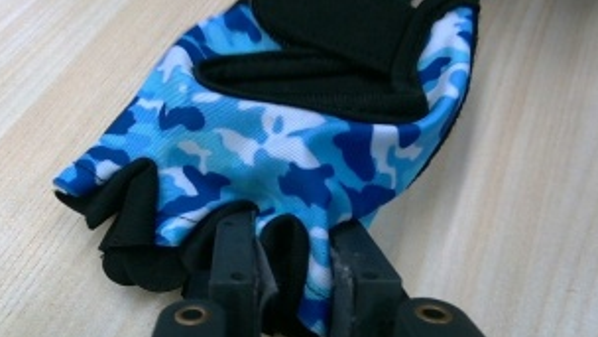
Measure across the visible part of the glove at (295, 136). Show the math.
Actual span: about 6.0 cm
Opposite edges: (164, 56), (394, 197)
Span in the image = sqrt((394 - 164)^2 + (197 - 56)^2) = 270 px
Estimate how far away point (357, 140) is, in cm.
8.1
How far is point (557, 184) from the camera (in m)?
0.12
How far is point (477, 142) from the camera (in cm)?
12.8
